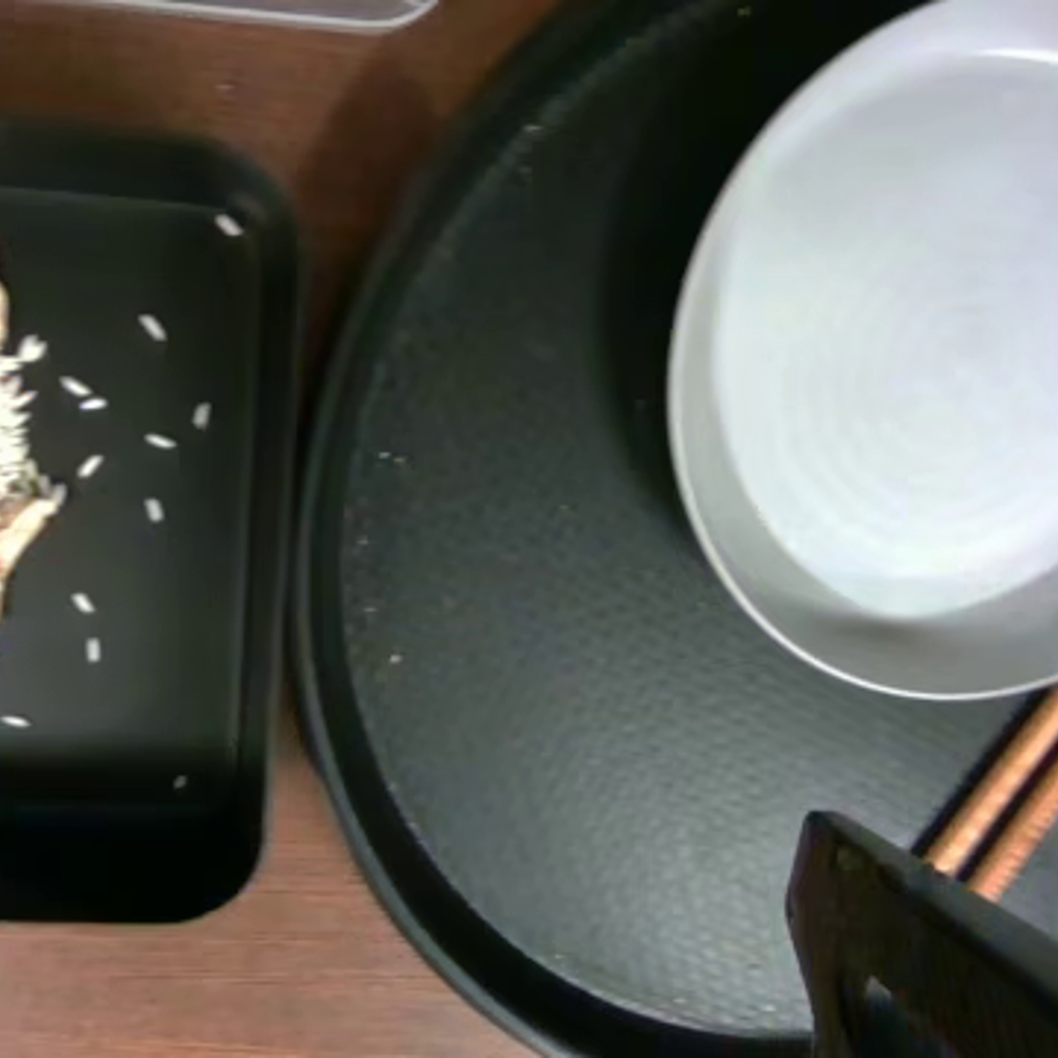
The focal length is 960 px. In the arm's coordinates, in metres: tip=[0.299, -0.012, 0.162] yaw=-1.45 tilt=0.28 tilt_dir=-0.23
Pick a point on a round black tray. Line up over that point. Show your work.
Round black tray: at (583, 747)
Spot straight below the gripper: (327, 543)
Error right in the image ≈ 0.077 m
Error up in the image ≈ -0.065 m
Image right, in the arm's axes = (cos(yaw), sin(yaw)) = (cos(-1.45), sin(-1.45)) = (0.121, -0.993)
Image up, in the arm's axes = (-sin(yaw), cos(yaw)) = (0.993, 0.121)
Move = error right × image right + error up × image up = 0.077 × (0.121, -0.993) + (-0.065) × (0.993, 0.121) = (-0.055, -0.084) m
Target = tip + move = (0.299, -0.012) + (-0.055, -0.084) = (0.244, -0.096) m
Length of the move = √((-0.055)² + (-0.084)²) = 0.100 m
Lined up already (within 0.02 m)? 0.100 ≥ 0.02, so no
